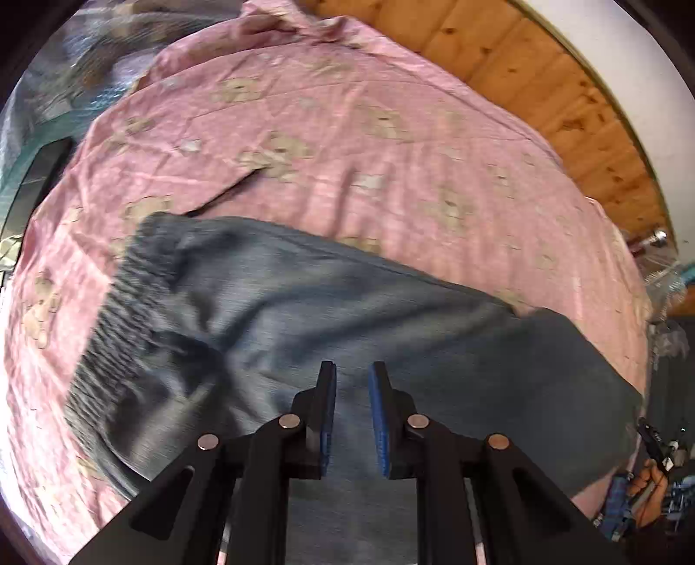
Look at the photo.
The camera depth at the pink bear-print quilt @ [348, 144] is 24 cm.
From the camera's viewpoint, the farther of the dark drawstring @ [222, 196] and pixel [431, 188] is pixel [431, 188].
The photo places pixel [347, 426] at a depth of 15 cm.
In this image, the depth of pixel [224, 334] is roughly 15 cm.
From the viewpoint of this photo, pixel [167, 108] is 18 cm away.
